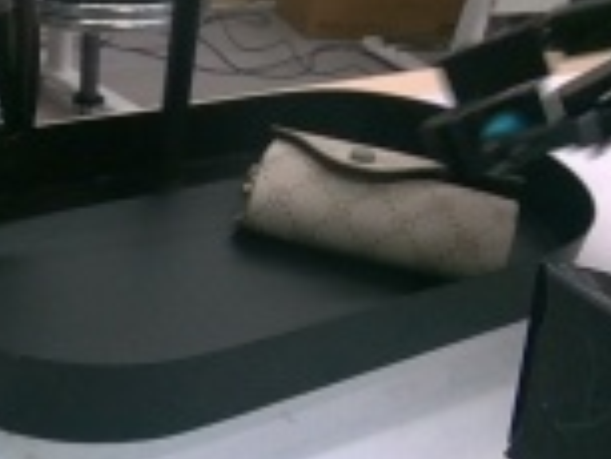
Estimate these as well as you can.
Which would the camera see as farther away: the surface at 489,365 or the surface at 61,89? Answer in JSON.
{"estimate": "surface at 61,89"}

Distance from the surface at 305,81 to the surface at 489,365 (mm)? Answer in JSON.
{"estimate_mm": 2316}

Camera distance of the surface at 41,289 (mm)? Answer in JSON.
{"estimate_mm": 304}

